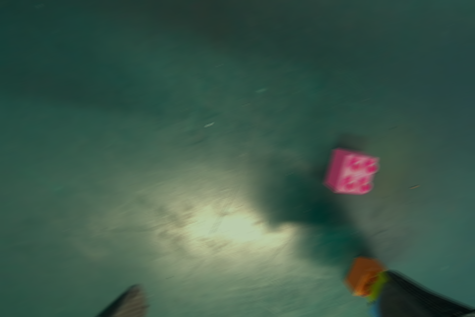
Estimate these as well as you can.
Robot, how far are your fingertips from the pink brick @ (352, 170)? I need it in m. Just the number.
0.127
